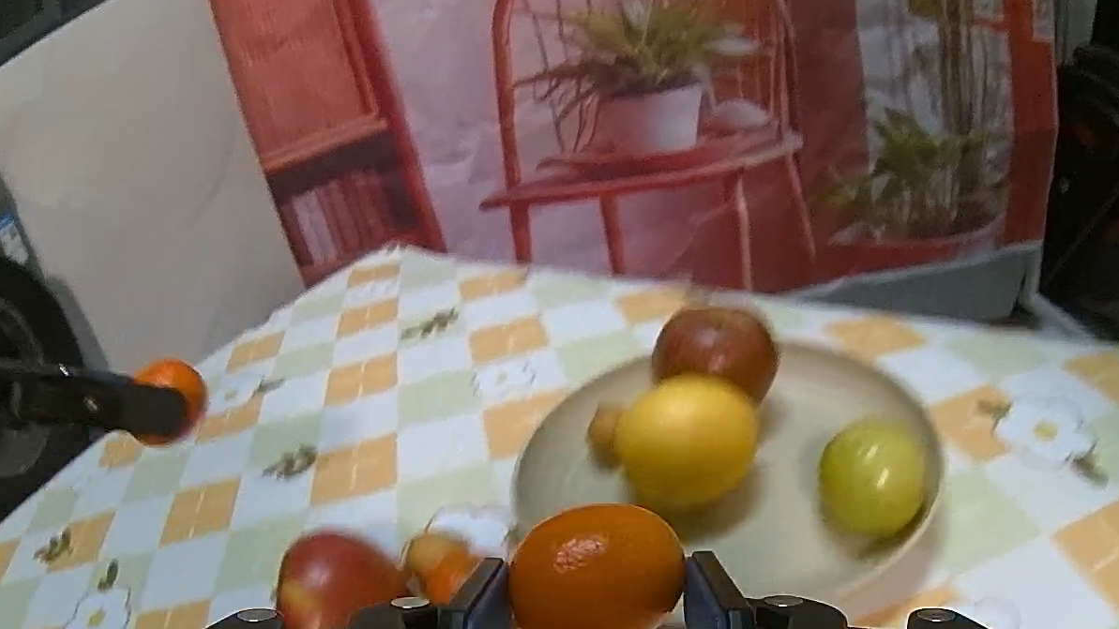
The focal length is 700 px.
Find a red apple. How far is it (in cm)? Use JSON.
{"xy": [720, 341], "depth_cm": 33.2}
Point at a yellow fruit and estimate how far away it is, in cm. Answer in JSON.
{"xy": [684, 443], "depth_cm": 28.7}
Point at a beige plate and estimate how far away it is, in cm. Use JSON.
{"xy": [767, 531], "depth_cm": 29.5}
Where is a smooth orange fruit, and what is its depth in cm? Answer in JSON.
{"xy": [595, 574], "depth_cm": 13.0}
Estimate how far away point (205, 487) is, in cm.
41.1
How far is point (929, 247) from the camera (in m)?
1.058
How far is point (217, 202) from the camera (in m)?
1.112
